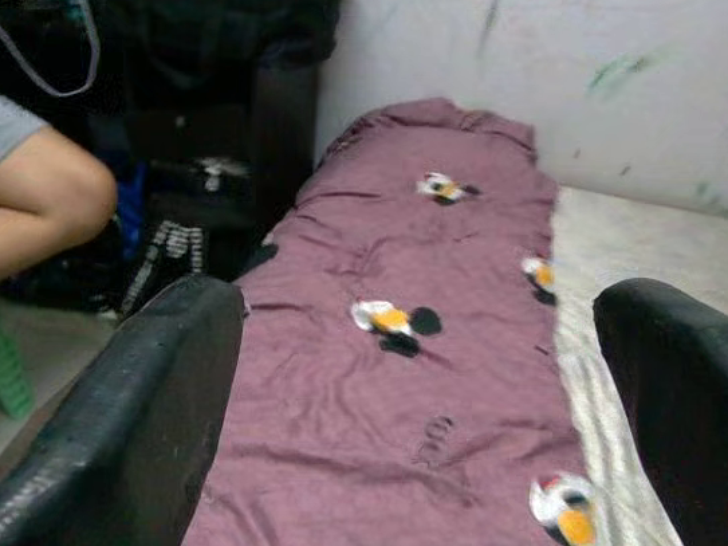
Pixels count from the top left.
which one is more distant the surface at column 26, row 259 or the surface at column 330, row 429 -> The surface at column 26, row 259.
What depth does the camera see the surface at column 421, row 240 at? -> 95.3 centimetres.
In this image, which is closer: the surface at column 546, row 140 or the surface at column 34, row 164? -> The surface at column 34, row 164.
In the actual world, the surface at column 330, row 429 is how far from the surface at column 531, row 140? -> 94.5 centimetres.
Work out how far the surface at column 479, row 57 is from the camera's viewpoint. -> 127.4 centimetres.
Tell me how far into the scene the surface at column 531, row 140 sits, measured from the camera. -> 128.1 centimetres.
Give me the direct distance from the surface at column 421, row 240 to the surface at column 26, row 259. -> 61.8 centimetres.
